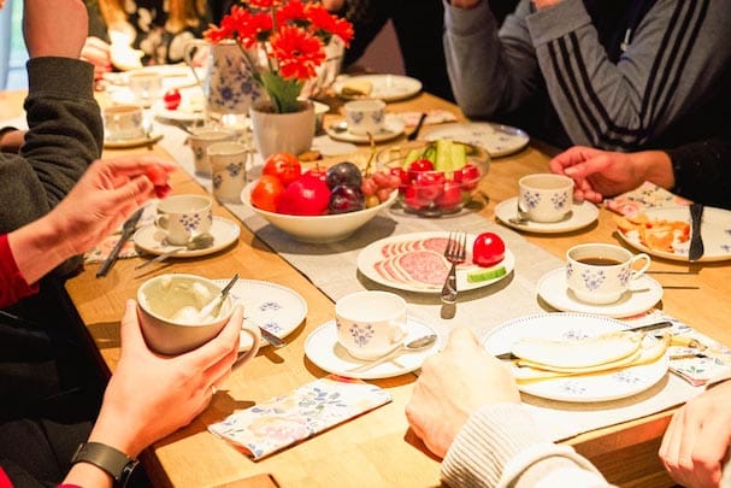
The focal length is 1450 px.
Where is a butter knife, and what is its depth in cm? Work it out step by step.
Pixel: (628, 329)
Edge pixels: (495, 357), (672, 323)
Apparent span = √((672 - 495)² + (357 - 323)²) = 180 px
Real span ≈ 20.4 cm
Depth = focal length · real span / apparent span = 1450 · 20.4 / 180 = 164.3 cm
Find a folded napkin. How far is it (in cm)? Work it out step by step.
Pixel: (298, 413)
Edge pixels: (213, 433), (382, 389)
Apparent span = √((382 - 213)² + (433 - 389)²) = 175 px
Real span ≈ 18.1 cm
Depth = focal length · real span / apparent span = 1450 · 18.1 / 175 = 150.0 cm
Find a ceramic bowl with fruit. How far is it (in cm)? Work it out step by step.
Pixel: (318, 198)
Edge pixels: (241, 195), (394, 200)
Apparent span = √((394 - 241)² + (200 - 195)²) = 153 px
Real span ≈ 20.3 cm
Depth = focal length · real span / apparent span = 1450 · 20.3 / 153 = 192.4 cm
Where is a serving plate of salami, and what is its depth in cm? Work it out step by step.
Pixel: (422, 263)
Edge pixels: (358, 259), (512, 269)
Apparent span = √((512 - 358)² + (269 - 259)²) = 154 px
Real span ≈ 19.4 cm
Depth = focal length · real span / apparent span = 1450 · 19.4 / 154 = 182.7 cm
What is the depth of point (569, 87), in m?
2.265
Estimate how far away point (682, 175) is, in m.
2.129
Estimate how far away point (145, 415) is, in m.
1.471
